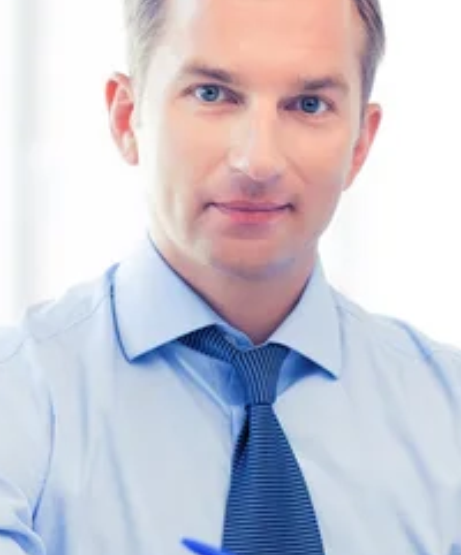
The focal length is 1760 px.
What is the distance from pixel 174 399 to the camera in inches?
62.4

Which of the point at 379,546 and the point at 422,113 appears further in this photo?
the point at 422,113

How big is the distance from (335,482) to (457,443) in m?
0.15

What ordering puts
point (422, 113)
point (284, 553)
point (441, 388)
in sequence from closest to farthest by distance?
point (284, 553) → point (441, 388) → point (422, 113)

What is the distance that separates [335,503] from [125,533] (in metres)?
0.20

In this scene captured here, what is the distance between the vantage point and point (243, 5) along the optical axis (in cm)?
156

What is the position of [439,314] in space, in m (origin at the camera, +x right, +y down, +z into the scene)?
(0.44, 0.08, 3.69)

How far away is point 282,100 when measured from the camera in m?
1.54

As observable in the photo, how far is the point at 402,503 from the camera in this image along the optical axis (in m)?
1.62

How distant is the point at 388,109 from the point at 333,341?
7.15 feet

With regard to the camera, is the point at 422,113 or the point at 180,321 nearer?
the point at 180,321

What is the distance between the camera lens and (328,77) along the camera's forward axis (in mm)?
1553

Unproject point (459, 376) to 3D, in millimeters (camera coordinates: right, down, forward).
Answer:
(229, 99, 1749)

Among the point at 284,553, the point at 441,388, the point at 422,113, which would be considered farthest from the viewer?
the point at 422,113

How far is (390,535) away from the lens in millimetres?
1608

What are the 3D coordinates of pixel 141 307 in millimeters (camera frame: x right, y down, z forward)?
(-82, 28, 1625)

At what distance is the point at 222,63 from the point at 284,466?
0.35 metres

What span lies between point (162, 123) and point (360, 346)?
0.33 meters

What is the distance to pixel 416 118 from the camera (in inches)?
149

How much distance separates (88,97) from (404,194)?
76 cm

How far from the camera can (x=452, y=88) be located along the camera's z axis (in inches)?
148

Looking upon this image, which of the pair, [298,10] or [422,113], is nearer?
[298,10]

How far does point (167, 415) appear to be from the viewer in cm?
157
